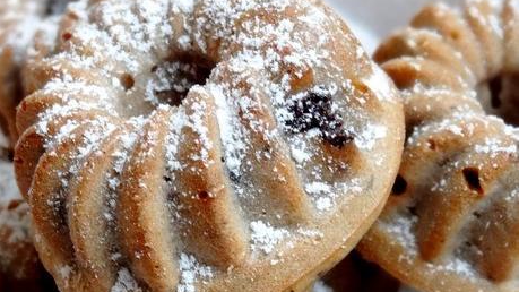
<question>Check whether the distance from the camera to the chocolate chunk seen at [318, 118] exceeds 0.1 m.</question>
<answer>yes</answer>
